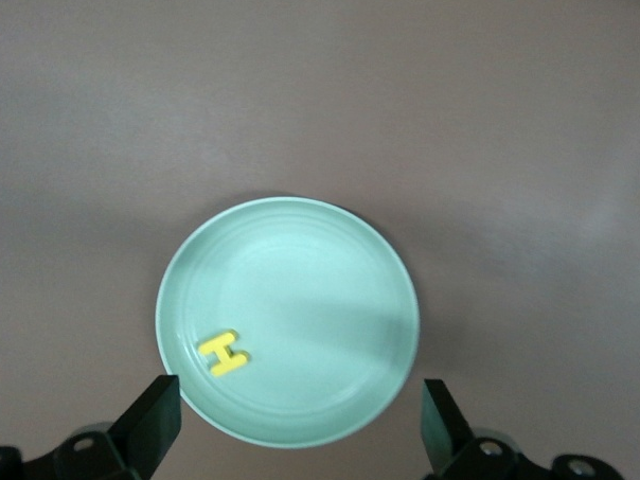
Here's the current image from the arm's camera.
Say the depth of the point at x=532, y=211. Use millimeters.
The camera is 325 millimeters from the point at x=532, y=211.
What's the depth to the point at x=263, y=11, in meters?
Depth: 0.305 meters.
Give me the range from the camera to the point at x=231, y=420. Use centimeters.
Maybe 33.0 centimeters.
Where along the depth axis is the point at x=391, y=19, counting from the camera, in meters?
Depth: 0.305 meters.
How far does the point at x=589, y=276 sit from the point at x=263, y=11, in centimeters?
Roughly 33.3 centimeters.
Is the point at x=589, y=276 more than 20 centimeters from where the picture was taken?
Yes.
